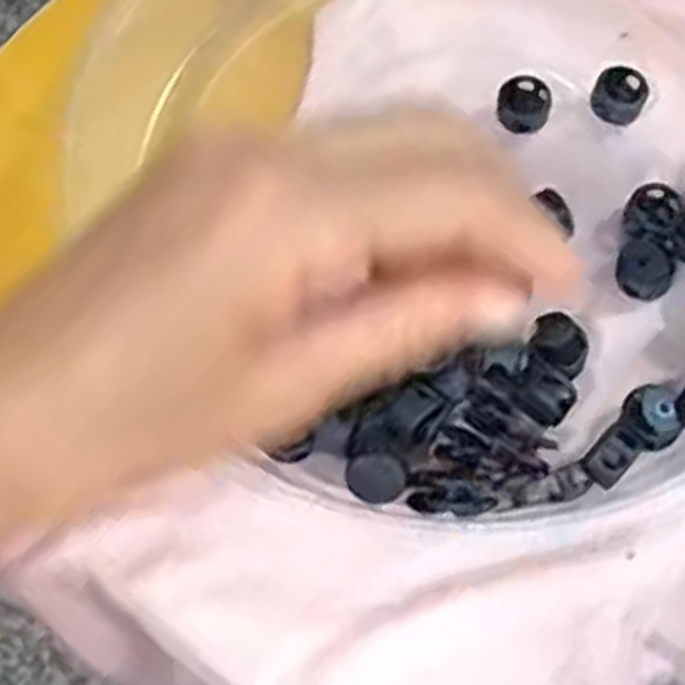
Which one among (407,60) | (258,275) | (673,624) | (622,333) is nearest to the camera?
(258,275)

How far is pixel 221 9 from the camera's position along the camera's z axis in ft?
1.19

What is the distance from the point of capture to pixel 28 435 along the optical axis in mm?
204

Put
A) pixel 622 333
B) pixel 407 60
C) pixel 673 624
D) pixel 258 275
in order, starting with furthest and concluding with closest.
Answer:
1. pixel 407 60
2. pixel 622 333
3. pixel 673 624
4. pixel 258 275

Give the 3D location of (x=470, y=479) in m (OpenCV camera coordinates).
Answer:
(0.035, 0.038, 0.291)

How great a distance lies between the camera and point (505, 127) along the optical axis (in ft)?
1.12

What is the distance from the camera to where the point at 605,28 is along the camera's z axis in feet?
1.15

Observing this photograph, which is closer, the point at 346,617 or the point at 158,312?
the point at 158,312

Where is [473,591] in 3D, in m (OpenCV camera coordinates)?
(0.036, 0.067, 0.287)

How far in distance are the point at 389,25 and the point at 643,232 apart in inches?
4.58

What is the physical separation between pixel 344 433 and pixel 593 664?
0.09m

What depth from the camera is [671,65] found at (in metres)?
0.34

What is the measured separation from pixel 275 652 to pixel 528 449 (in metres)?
0.09

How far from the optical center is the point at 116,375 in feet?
0.66

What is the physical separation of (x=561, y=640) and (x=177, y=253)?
0.523ft

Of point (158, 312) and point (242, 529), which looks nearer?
point (158, 312)

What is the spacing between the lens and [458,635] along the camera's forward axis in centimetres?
28.4

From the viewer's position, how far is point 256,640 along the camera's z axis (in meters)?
0.29

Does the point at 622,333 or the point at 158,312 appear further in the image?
the point at 622,333

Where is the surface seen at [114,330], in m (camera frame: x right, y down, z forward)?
(-0.042, -0.002, 0.195)

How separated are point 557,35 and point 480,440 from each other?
0.484ft

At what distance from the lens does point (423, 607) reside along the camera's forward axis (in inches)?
11.29

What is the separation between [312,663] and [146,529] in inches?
2.38
